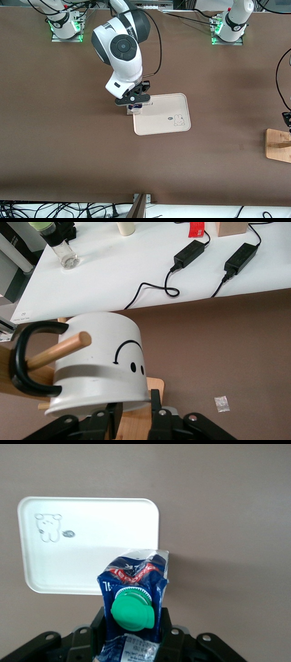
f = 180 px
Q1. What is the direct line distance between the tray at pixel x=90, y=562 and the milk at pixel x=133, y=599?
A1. 317 millimeters

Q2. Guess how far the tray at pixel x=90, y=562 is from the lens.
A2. 417 millimeters

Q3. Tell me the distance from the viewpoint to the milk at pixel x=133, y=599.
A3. 125 millimeters

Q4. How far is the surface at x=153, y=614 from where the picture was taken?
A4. 126 millimeters

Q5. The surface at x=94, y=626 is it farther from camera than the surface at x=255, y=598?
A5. No

